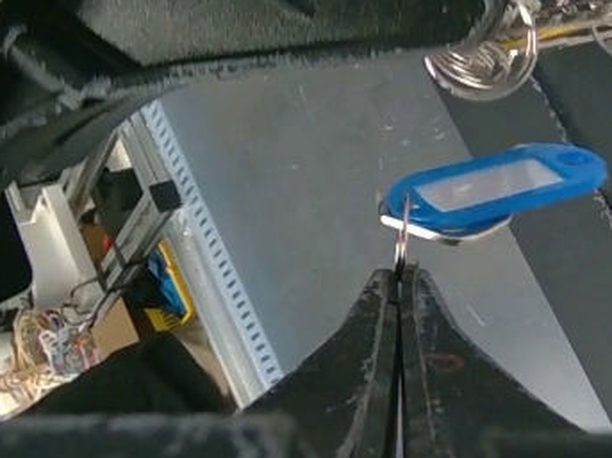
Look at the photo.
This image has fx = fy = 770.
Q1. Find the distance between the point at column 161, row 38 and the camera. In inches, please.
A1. 6.2

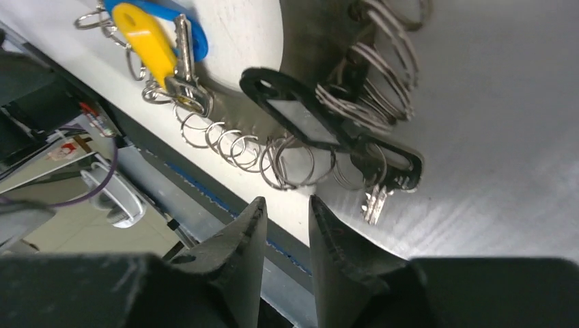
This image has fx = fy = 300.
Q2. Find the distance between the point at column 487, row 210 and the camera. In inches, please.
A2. 3.2

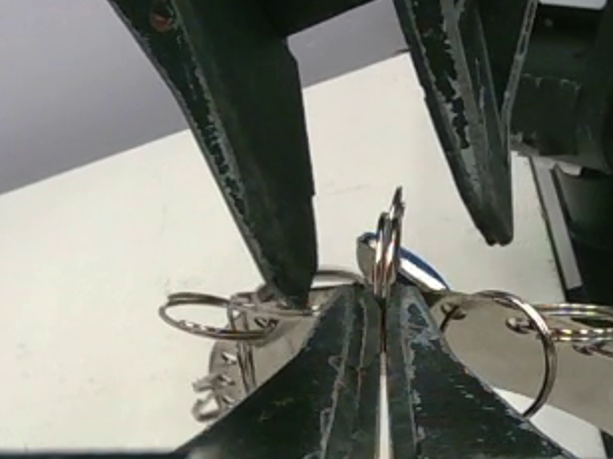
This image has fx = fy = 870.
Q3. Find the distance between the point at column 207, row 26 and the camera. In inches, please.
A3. 6.0

